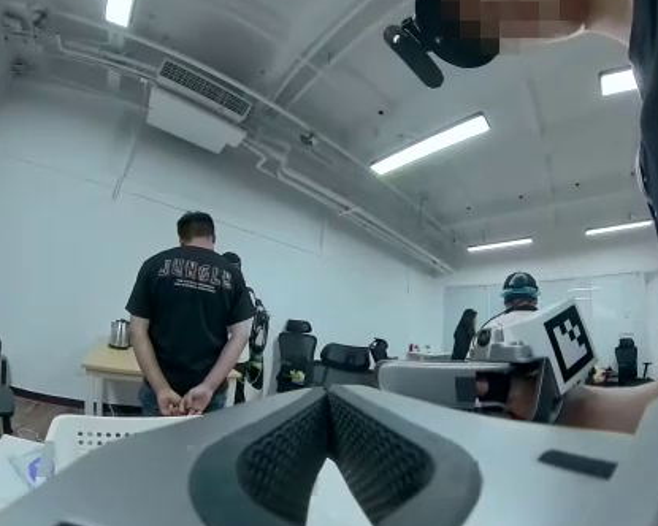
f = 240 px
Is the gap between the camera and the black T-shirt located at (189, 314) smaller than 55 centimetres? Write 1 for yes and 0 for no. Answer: 0
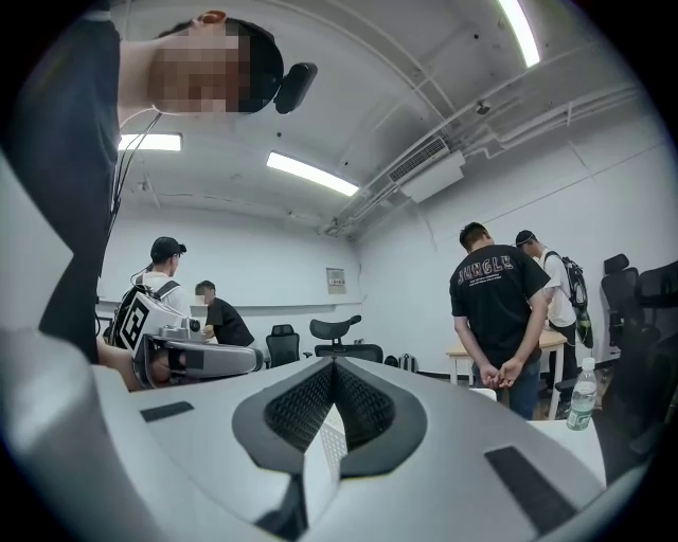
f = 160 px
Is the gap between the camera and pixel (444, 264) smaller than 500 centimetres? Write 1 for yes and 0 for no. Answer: 1
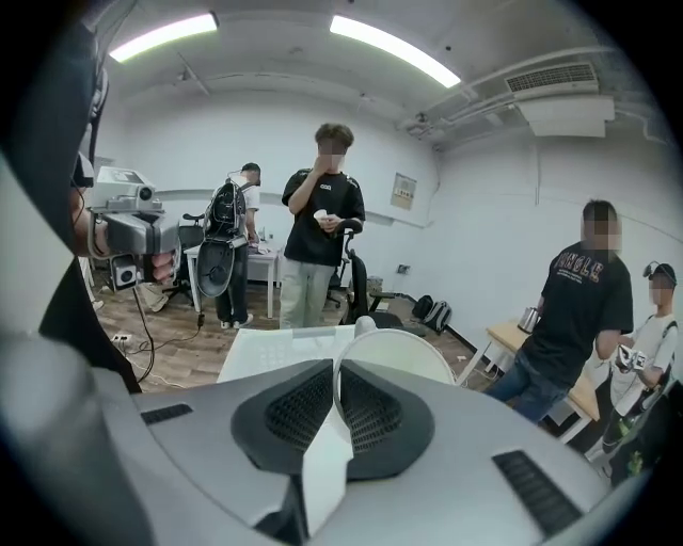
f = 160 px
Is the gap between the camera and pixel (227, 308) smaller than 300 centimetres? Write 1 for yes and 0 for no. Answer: 1
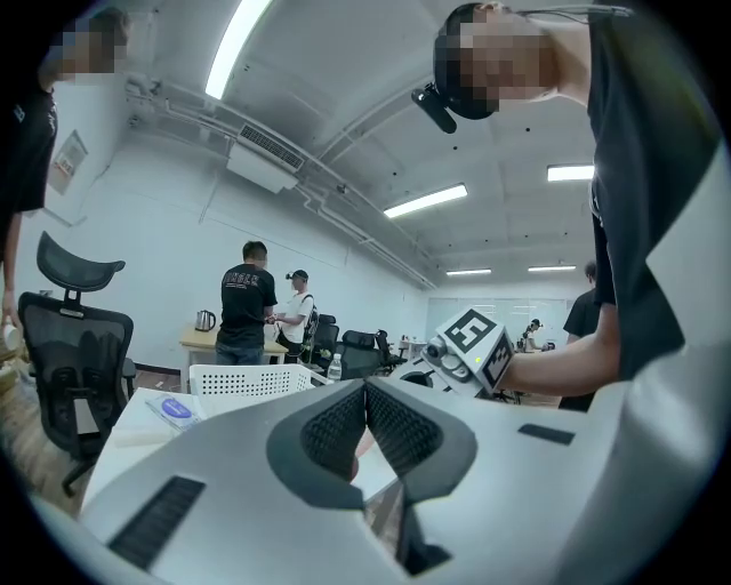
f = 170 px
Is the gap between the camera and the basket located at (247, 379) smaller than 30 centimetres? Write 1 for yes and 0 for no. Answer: 0
